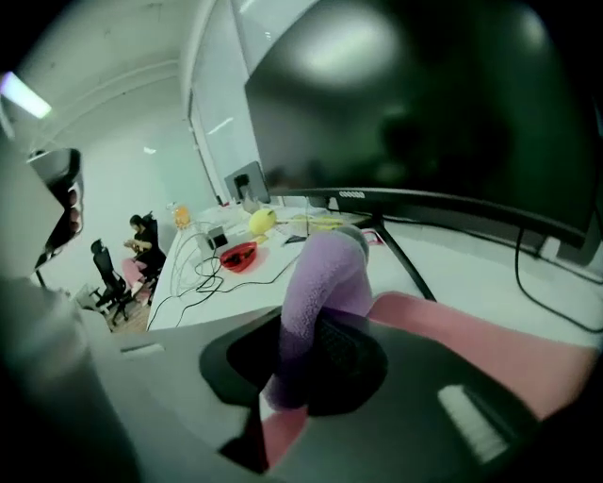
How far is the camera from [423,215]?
25.8 centimetres

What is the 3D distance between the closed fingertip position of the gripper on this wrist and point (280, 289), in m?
0.136

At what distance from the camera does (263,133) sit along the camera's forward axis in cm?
32.7

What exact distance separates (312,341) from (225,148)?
51.87 inches

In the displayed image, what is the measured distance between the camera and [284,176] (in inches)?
13.29

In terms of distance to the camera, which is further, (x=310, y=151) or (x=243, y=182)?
(x=243, y=182)

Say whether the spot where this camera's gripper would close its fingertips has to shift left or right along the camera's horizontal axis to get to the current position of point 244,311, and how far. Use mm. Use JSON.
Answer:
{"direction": "left", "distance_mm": 83}

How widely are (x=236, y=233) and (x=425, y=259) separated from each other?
1.595 ft

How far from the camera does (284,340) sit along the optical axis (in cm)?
8.3

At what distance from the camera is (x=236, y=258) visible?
0.325 metres

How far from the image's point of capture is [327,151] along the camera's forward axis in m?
0.214

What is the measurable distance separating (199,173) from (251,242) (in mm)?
2706

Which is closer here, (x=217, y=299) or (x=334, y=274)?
(x=334, y=274)

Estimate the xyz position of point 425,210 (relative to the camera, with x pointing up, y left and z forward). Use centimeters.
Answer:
(6.0, -27.4, 25.1)

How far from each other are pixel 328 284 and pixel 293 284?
0.074 ft

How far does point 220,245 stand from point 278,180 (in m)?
0.236

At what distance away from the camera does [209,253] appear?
366mm

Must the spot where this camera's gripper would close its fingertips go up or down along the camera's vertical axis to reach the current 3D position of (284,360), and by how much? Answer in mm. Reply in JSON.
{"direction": "down", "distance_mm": 31}

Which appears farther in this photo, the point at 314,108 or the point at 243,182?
the point at 243,182

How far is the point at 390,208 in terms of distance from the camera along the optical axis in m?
0.307

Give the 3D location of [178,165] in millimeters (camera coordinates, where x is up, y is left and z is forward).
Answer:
(1271, 2114, 1887)

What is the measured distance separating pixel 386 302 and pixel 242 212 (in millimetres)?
630

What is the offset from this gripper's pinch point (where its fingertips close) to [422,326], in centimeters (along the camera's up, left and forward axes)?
(-4.3, -14.0, 0.6)

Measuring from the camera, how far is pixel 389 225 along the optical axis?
30.4cm

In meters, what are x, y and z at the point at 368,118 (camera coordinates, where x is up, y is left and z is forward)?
(0.154, -0.088, 0.141)

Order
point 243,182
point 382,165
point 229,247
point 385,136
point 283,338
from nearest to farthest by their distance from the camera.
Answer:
point 283,338, point 385,136, point 382,165, point 229,247, point 243,182

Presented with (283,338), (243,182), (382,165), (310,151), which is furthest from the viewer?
(243,182)
